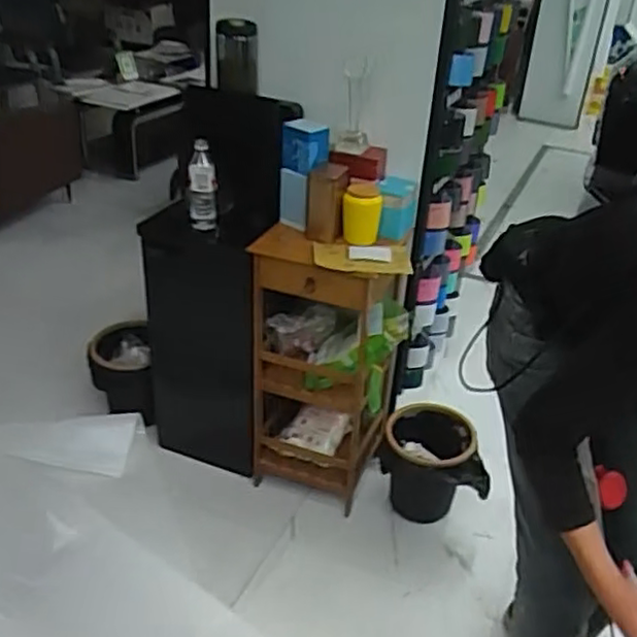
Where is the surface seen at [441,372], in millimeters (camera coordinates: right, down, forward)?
(465, 203, 2620)

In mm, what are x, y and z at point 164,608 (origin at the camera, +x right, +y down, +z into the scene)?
(-375, 710, 1767)

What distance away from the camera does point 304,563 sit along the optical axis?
6.126 ft

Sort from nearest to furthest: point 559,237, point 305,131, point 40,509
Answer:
point 559,237, point 305,131, point 40,509

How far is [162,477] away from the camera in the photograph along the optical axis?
6.769 ft

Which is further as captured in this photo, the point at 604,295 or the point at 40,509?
the point at 40,509

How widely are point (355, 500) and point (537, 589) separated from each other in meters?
0.753

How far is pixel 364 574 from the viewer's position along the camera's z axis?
185.4 centimetres

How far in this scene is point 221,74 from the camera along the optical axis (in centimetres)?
179.8

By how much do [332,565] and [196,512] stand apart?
1.318 ft

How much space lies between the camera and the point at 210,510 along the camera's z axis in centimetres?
197.5

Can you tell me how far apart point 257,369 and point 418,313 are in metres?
0.508

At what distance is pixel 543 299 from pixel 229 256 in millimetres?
897

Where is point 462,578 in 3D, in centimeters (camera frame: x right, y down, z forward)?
(38.3, 69.1, 185.6)

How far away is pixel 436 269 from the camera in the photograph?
6.671 feet

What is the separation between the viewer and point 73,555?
1.868m

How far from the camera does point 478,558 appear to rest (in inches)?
75.44

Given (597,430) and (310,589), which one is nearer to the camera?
(597,430)

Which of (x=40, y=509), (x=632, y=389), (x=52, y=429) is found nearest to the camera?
(x=632, y=389)

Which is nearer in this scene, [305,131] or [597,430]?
[597,430]

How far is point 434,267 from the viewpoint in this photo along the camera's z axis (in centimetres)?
203.0

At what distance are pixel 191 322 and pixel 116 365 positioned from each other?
0.276 metres

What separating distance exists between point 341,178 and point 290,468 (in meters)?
0.866
